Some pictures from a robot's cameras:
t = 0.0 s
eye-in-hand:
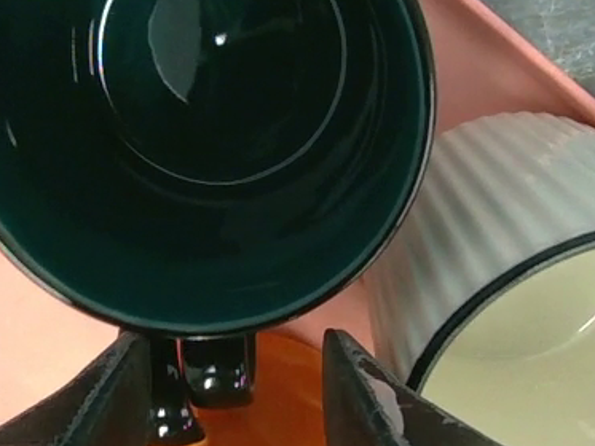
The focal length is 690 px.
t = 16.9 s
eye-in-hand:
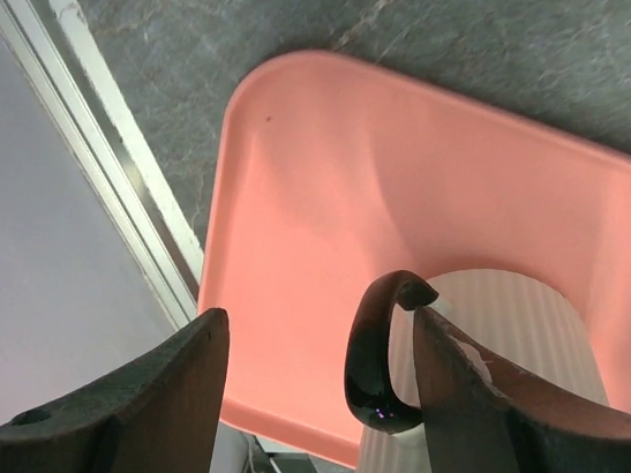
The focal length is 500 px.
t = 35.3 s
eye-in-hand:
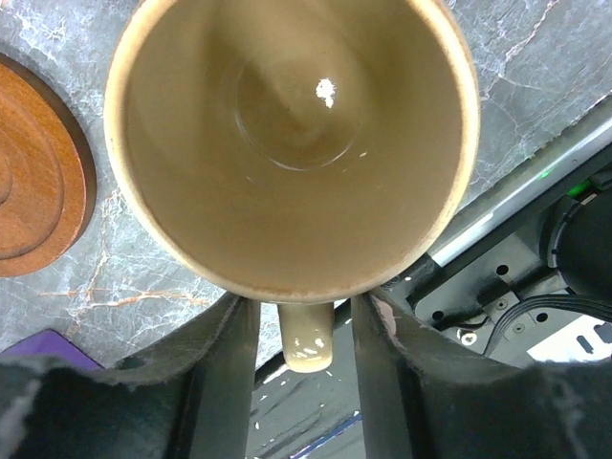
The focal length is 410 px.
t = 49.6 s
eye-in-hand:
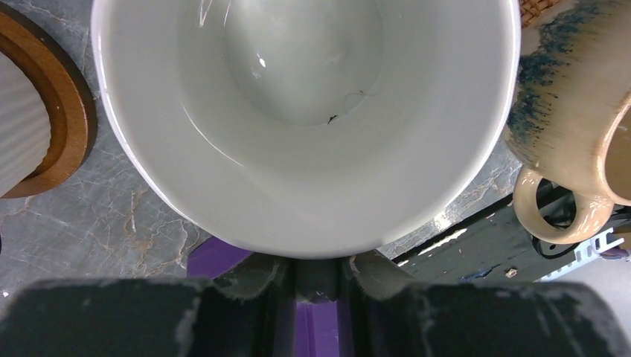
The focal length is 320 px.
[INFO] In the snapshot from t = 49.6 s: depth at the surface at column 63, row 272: 22.9 centimetres
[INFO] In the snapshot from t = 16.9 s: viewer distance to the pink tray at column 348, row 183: 19.2 centimetres
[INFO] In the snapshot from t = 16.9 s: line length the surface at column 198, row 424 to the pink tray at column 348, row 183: 10.8 centimetres
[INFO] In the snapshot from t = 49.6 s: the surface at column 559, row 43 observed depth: 14.0 centimetres
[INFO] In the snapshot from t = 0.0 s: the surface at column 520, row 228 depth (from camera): 13.1 centimetres
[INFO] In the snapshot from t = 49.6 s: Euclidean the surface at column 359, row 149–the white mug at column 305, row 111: 4.6 centimetres
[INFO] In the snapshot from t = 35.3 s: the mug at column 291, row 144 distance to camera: 17.0 centimetres
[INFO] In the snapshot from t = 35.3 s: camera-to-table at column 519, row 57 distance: 17.6 centimetres
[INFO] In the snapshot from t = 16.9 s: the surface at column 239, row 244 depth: 22.0 centimetres
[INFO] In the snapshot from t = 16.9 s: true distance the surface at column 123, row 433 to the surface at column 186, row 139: 14.7 centimetres
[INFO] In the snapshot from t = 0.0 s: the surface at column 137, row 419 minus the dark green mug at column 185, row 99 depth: -4.6 centimetres
